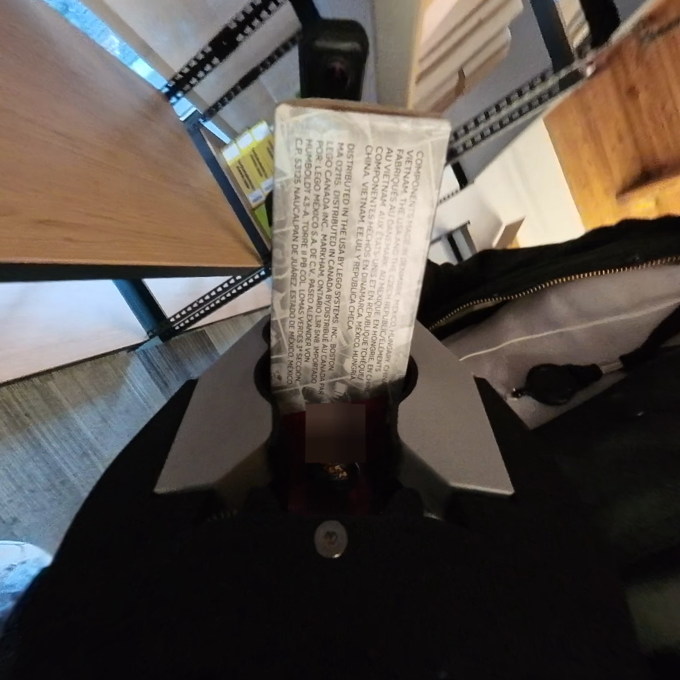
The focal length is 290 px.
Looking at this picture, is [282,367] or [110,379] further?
[110,379]

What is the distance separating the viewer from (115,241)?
0.467 meters

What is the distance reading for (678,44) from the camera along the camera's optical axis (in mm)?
1998

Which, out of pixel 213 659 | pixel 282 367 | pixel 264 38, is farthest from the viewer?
pixel 264 38

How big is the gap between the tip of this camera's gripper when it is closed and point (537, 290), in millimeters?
244

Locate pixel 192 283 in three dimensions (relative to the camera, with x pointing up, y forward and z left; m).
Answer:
(0.301, 1.520, 0.784)

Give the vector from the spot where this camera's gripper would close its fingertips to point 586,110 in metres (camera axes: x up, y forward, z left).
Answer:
(2.065, 2.430, -2.234)

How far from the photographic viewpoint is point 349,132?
67 mm

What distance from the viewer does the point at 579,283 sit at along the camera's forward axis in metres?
0.264

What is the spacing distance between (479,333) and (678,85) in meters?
3.490

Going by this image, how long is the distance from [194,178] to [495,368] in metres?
0.924

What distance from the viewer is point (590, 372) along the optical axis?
9.40 inches

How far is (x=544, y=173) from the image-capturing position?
2.762 metres

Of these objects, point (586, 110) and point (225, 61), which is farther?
point (586, 110)

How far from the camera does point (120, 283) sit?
117.1cm

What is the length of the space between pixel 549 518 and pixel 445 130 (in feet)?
0.288

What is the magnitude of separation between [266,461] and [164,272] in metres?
0.636

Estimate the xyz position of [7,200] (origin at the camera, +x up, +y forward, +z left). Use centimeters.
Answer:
(17.0, 34.7, 40.4)

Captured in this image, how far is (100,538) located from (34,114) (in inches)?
27.13

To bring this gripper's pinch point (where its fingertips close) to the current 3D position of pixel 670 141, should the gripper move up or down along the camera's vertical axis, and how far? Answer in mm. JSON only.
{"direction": "up", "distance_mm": 1595}

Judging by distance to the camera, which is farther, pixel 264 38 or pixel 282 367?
pixel 264 38

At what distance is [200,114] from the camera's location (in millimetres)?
1047

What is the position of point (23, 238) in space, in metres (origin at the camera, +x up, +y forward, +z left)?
(0.122, 0.344, 0.381)

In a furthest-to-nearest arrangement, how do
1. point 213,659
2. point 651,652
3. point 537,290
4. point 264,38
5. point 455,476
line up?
point 264,38 → point 537,290 → point 651,652 → point 455,476 → point 213,659

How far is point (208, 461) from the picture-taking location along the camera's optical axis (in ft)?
0.220

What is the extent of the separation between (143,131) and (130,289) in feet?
2.400

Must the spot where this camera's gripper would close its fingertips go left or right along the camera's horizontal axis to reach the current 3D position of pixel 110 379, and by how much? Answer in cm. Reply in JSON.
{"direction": "left", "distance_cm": 82.1}
